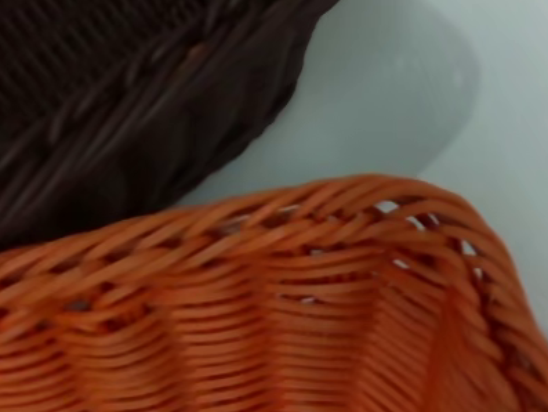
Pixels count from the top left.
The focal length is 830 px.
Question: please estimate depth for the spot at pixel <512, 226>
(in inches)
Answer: 11.2

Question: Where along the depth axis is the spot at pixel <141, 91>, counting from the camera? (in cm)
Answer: 20.7

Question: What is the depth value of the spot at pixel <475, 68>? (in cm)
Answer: 30.9

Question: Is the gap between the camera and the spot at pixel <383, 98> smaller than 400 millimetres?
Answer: yes

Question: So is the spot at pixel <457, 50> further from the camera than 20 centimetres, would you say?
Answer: yes

